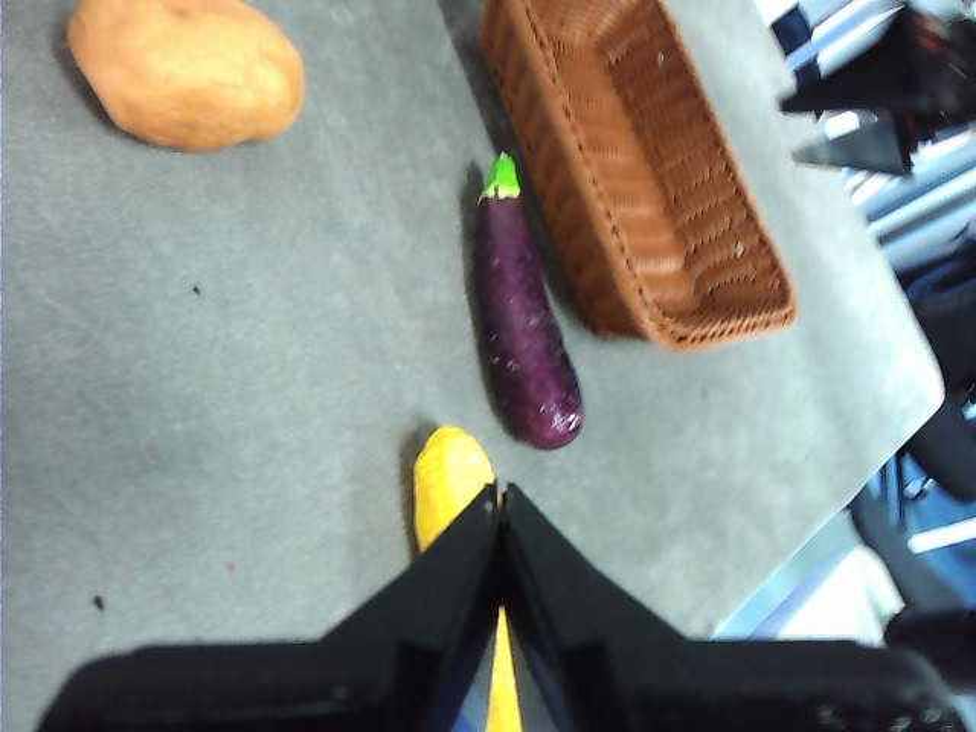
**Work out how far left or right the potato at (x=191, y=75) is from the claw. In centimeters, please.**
left by 11.5

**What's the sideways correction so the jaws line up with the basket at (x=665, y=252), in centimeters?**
right by 12.3

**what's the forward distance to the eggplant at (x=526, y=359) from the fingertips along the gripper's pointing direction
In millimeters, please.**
213

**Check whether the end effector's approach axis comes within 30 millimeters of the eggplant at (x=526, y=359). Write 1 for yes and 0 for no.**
0

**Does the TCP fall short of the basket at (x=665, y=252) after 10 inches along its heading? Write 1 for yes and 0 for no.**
1

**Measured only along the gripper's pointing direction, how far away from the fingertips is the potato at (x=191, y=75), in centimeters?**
16.6

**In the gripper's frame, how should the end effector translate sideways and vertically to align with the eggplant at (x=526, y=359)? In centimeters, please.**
right by 1.4, then down by 4.6

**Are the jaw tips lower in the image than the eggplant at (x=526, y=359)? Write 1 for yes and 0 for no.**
1

